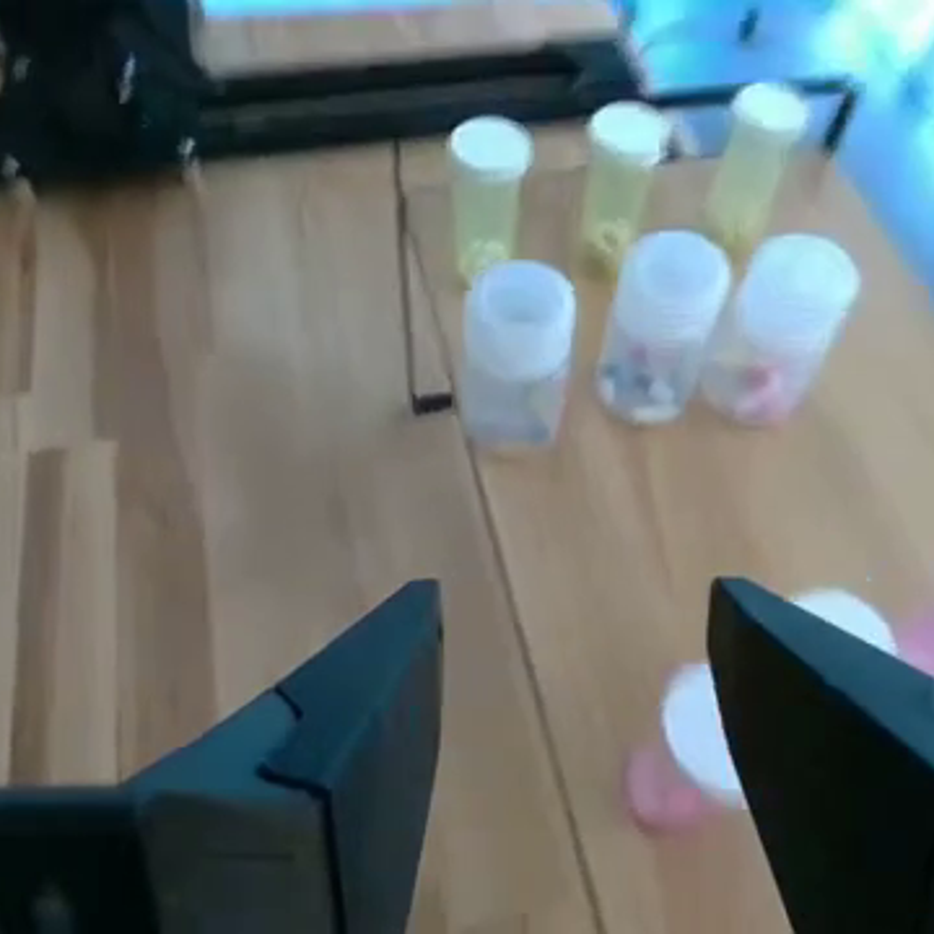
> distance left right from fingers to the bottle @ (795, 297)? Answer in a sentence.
It's 4.1 in to the right.
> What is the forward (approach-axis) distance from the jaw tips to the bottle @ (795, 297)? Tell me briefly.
9.9 in in the pointing direction.
